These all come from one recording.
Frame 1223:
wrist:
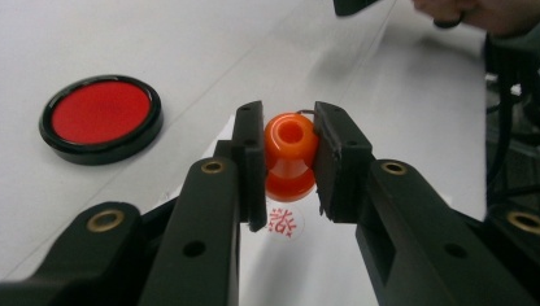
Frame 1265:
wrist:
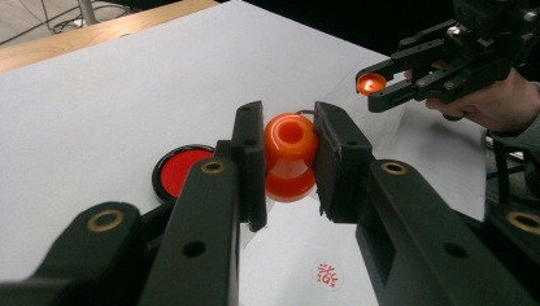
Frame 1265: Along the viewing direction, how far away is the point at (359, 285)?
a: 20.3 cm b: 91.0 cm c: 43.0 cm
a
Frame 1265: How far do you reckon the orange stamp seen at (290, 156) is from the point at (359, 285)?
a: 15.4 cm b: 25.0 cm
a
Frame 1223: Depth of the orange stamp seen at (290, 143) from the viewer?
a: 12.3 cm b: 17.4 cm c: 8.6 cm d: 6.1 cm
c
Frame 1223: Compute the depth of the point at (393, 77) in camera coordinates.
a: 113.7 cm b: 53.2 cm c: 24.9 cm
c
